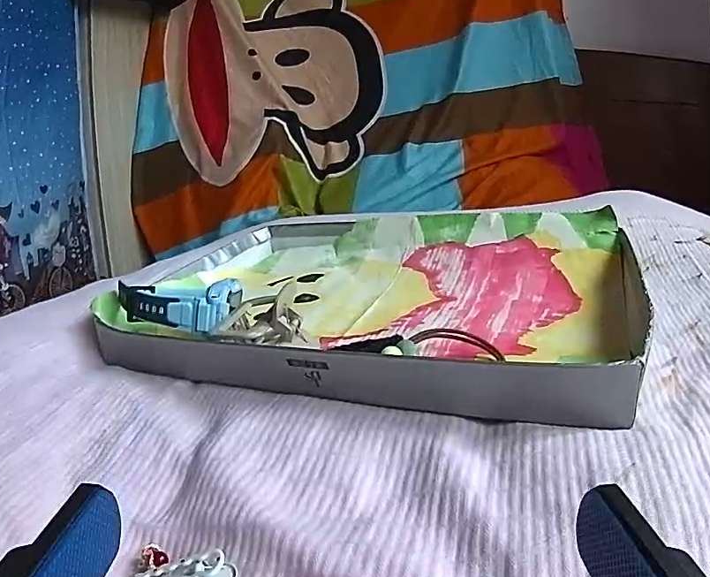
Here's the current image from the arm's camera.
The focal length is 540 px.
Pixel (694, 244) is how far from the camera?
A) 0.13 meters
B) 0.23 meters
C) 0.07 meters
D) 0.42 meters
=> D) 0.42 meters
I'm wondering how far pixel (689, 51) is from pixel (147, 224).
A) 3.51 meters
B) 0.45 meters
C) 0.89 meters
D) 1.77 meters
=> D) 1.77 meters
Along the viewing direction, how far away is pixel (147, 224)?
A) 2.67 meters
B) 4.75 meters
C) 1.51 meters
D) 8.42 meters
=> C) 1.51 meters
At what distance from the camera does pixel (689, 51) appear?
A) 2.75 meters
B) 1.37 meters
C) 1.94 meters
D) 3.89 meters
=> B) 1.37 meters
Tell me whether pixel (59, 137) is closer to the camera than pixel (394, 114).
A) Yes
B) No
=> A) Yes
